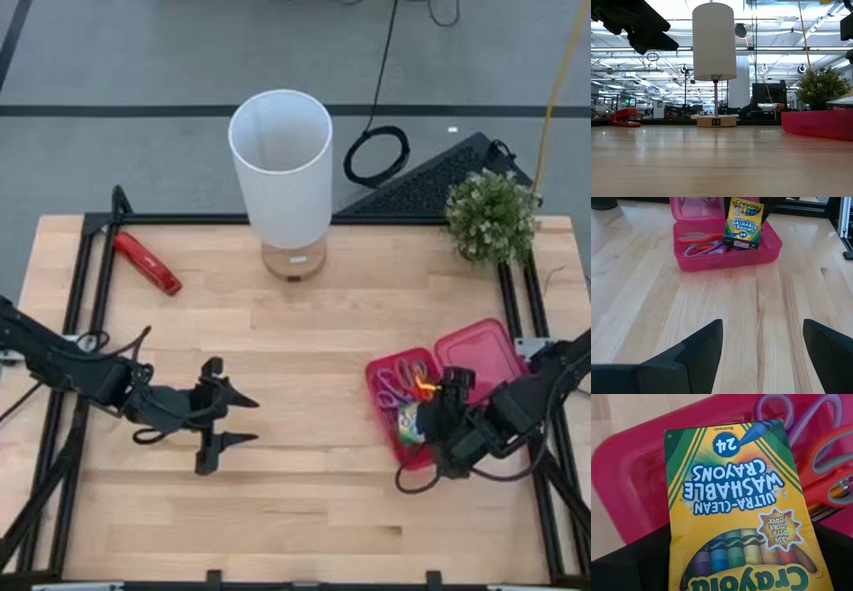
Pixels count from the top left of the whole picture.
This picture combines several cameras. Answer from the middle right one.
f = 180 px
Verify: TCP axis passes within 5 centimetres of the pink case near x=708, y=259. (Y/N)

N.

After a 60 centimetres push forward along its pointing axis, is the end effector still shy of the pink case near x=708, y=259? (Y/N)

N.

